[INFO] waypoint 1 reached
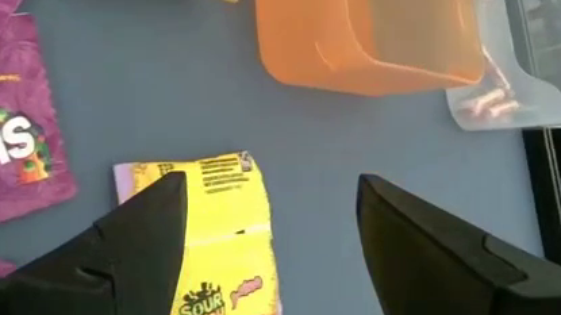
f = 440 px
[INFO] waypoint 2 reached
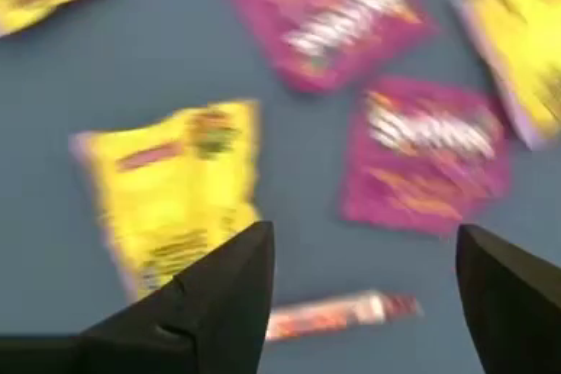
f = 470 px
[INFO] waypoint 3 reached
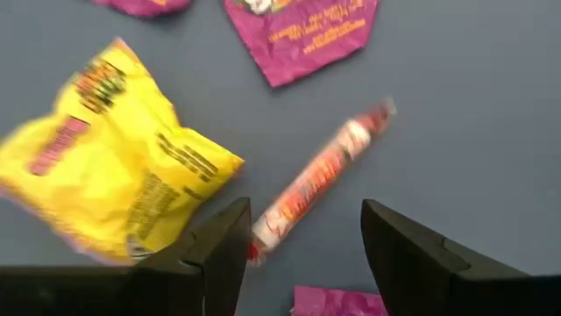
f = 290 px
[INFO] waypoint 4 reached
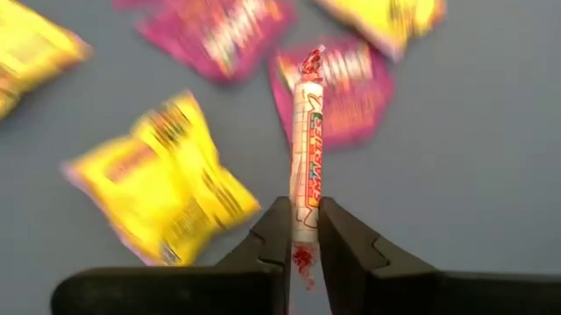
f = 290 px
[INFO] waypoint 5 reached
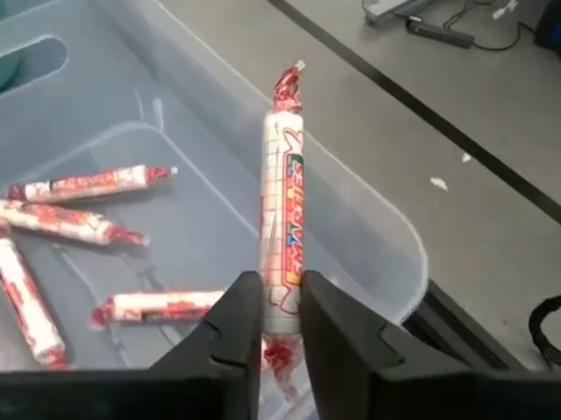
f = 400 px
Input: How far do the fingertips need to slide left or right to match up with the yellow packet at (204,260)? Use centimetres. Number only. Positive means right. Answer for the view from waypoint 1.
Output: -2.4
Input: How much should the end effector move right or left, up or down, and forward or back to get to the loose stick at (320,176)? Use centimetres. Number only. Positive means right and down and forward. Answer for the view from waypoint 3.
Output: [0.5, -0.8, 1.1]
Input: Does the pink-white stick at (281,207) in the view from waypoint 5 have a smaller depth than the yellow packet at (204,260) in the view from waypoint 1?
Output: yep
